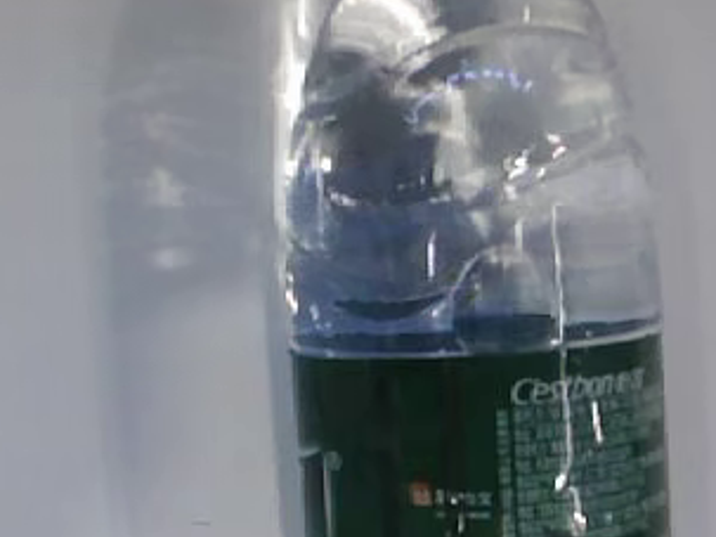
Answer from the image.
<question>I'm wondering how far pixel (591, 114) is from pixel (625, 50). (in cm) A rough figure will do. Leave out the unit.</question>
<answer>5</answer>
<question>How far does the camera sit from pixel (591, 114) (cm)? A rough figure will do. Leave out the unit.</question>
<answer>18</answer>
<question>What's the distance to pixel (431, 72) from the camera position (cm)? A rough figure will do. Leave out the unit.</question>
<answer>18</answer>
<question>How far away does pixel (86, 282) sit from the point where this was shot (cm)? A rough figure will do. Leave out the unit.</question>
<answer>22</answer>
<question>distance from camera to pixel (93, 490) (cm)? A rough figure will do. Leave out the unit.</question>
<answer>22</answer>
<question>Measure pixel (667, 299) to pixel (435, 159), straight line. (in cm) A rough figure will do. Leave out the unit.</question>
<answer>8</answer>
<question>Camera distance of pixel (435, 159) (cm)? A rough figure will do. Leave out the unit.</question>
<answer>17</answer>
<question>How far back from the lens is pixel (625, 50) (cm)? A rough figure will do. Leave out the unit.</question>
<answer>23</answer>
